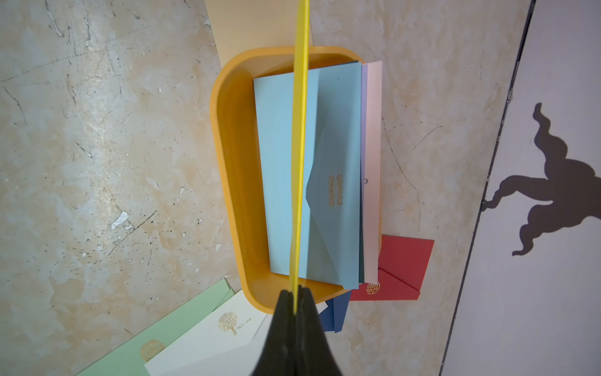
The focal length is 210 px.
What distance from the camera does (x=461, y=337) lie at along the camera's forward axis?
0.468 meters

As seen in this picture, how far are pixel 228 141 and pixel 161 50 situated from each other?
0.112 metres

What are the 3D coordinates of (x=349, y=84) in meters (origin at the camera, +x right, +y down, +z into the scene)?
(0.051, -0.083, 0.193)

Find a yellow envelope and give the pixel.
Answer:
(300, 146)

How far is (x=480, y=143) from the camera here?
36.7 centimetres

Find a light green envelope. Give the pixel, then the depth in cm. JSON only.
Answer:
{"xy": [162, 325], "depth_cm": 26.0}

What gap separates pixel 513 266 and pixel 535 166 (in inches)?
6.90

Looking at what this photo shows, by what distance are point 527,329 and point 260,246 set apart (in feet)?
1.661

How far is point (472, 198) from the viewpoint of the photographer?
39.0cm

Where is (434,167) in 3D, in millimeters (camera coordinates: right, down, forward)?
(233, -21, 346)

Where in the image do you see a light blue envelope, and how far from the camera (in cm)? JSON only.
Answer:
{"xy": [279, 163], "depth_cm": 23.2}

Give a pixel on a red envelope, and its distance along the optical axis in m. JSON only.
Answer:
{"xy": [403, 260], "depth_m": 0.366}

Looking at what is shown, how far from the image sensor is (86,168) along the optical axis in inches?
8.19

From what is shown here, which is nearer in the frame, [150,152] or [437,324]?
[150,152]

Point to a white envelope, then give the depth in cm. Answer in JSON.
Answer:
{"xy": [212, 338], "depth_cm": 28.4}

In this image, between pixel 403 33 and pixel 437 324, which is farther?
pixel 437 324

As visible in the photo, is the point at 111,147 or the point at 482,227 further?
the point at 482,227

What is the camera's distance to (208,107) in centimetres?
23.0

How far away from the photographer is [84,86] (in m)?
0.196

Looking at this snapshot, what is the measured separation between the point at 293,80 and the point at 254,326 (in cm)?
30.5

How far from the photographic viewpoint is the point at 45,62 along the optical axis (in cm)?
18.5

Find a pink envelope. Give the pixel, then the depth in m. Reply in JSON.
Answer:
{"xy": [372, 130], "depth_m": 0.207}

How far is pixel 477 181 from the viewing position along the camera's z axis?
1.259 feet
